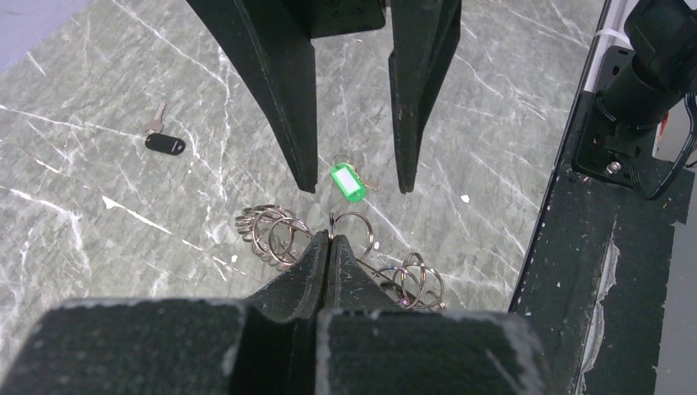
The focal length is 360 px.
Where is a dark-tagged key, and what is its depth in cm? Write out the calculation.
Position in the image: (160, 143)
Opposite edges: (145, 139), (183, 149)
Size in pixels = √((183 - 145)² + (149 - 139)²) = 39 px
Real size ≈ 4.8 cm
Distance from the camera = focal length × real size / size in pixels = 360 × 4.8 / 39 = 44.3 cm
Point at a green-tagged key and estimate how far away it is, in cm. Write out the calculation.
Position in the image: (344, 176)
Opposite edges: (336, 163), (360, 200)
Size in pixels = √((360 - 336)² + (200 - 163)²) = 44 px
Real size ≈ 5.0 cm
Distance from the camera = focal length × real size / size in pixels = 360 × 5.0 / 44 = 40.9 cm
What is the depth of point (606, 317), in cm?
31.0
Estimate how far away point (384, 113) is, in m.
0.425
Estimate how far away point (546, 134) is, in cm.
40.2
